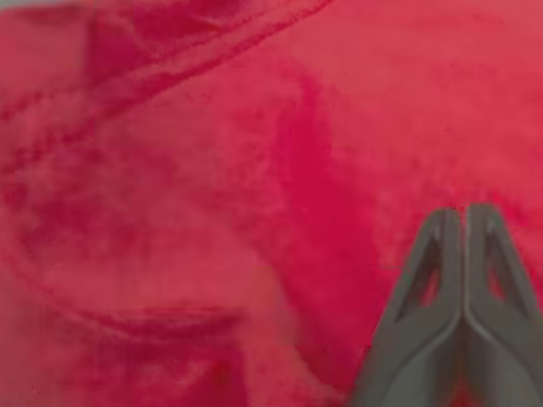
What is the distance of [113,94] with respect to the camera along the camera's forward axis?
0.558 feet

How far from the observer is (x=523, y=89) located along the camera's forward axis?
135mm

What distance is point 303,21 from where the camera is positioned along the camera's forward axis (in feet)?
0.55

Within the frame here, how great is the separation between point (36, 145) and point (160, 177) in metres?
0.03

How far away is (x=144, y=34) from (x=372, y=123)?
7.1 cm

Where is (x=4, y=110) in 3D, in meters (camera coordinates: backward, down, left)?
(-0.172, -0.023, 0.064)

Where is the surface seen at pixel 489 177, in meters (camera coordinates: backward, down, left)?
(-0.125, -0.005, -0.046)

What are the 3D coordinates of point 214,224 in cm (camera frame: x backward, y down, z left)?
(-14.1, 0.4, 1.2)

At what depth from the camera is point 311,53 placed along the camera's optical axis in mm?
160

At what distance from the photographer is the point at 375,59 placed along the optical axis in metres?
0.15

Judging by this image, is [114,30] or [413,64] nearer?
[413,64]

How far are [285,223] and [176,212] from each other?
0.081 ft

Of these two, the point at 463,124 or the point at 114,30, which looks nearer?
the point at 463,124

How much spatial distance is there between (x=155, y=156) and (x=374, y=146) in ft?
0.17

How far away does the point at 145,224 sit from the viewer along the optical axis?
0.14 meters

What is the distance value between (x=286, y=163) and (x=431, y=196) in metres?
0.04

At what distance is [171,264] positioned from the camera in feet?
0.45

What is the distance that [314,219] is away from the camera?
0.13 metres

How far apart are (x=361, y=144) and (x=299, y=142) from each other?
0.01 metres

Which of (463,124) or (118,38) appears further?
(118,38)

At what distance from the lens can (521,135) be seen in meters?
0.13
